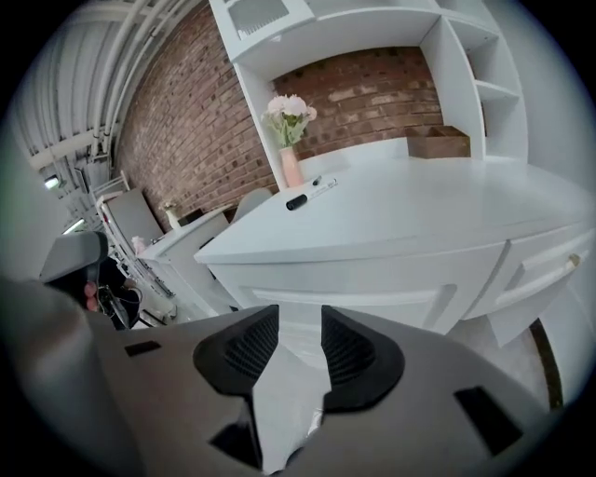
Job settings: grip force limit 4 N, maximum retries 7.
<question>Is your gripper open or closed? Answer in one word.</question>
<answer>Open</answer>
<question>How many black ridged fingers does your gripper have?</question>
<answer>Two</answer>
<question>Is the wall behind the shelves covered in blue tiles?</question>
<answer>No, it's brick.</answer>
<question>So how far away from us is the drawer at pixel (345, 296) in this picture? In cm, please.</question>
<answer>The drawer at pixel (345, 296) is at a depth of 14.9 cm.</answer>
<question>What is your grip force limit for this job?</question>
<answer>4 N</answer>
